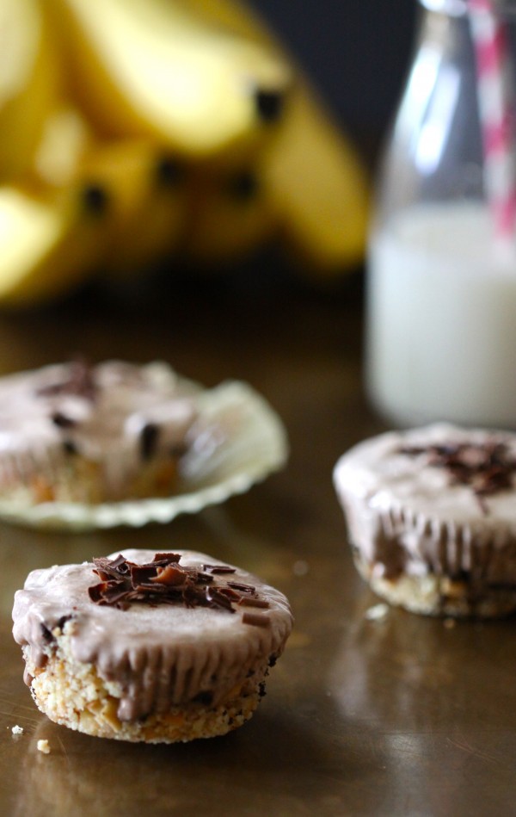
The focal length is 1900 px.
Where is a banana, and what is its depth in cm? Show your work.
Location: (317, 188)
Edges: (297, 89), (334, 273)
Size in pixels = sqrt((334 - 297)^2 + (273 - 89)^2) = 188 px
Physical size ≈ 8.3 cm
Depth = focal length * physical size / size in pixels = 1900 * 8.3 / 188 = 83.9 cm
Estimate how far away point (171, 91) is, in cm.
77.1
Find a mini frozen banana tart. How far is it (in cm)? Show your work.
Location: (150, 643)
Edges: (15, 638), (284, 646)
Size in pixels = sqrt((284 - 15)^2 + (646 - 638)^2) = 269 px
Physical size ≈ 6.5 cm
Depth = focal length * physical size / size in pixels = 1900 * 6.5 / 269 = 45.9 cm
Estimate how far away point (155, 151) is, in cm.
78.3
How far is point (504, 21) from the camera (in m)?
0.651
